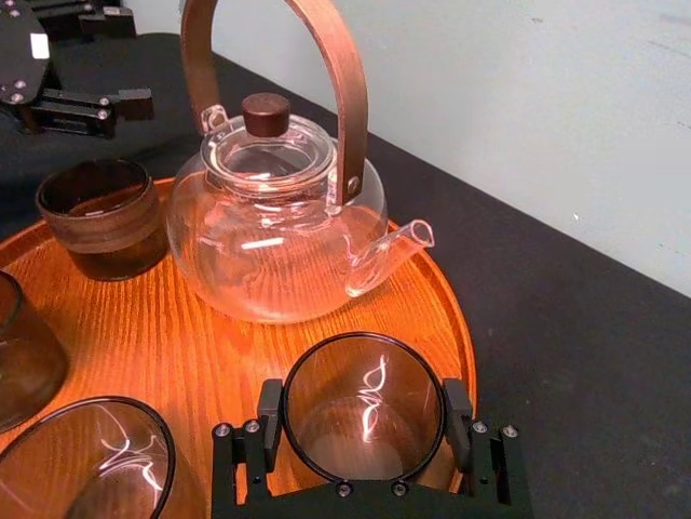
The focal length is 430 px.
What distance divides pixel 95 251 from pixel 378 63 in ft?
1.07

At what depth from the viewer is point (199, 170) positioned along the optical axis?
255 mm

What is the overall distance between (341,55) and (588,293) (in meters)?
0.24

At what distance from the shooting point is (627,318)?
292 millimetres

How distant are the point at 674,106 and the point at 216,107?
0.29 m

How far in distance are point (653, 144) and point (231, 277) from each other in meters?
0.29

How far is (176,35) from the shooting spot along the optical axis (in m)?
0.72

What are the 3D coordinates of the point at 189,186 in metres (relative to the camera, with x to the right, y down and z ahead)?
(-0.095, -0.048, 0.254)

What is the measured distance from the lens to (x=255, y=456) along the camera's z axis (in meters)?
0.15

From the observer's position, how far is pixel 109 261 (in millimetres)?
283

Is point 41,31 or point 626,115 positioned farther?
point 626,115

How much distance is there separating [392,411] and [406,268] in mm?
131

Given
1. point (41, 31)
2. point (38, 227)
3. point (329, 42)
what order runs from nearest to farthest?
point (329, 42) < point (41, 31) < point (38, 227)

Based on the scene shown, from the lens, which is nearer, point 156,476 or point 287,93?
point 156,476

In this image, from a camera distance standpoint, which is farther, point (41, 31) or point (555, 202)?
point (555, 202)

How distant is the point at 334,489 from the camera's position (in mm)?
124

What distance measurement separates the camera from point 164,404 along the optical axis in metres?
0.23

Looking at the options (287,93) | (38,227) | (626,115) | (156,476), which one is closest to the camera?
(156,476)

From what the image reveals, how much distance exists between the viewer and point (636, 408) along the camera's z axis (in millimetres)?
242

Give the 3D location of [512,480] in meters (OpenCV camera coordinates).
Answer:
(0.054, 0.071, 0.140)

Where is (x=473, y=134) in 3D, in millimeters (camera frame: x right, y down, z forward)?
(116, -121, 391)

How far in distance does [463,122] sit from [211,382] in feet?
1.02

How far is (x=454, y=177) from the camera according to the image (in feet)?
1.38
